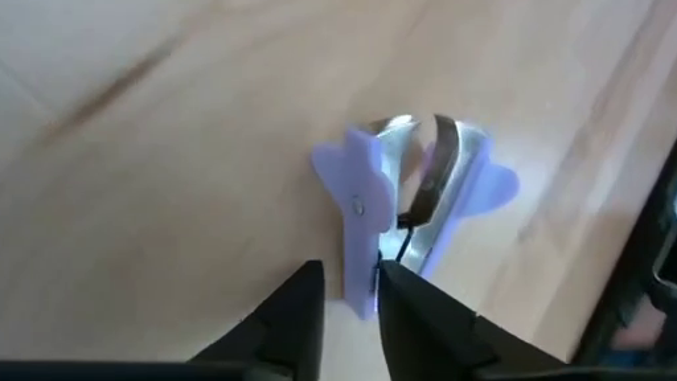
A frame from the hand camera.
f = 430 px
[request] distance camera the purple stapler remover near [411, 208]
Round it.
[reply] 12 centimetres, roughly.
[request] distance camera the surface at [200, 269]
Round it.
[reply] 10 centimetres, roughly.
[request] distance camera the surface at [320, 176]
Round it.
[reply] 11 centimetres, roughly.
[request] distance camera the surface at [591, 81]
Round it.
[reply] 22 centimetres, roughly.
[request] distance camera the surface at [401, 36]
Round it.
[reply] 13 centimetres, roughly.
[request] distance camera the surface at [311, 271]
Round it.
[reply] 10 centimetres, roughly.
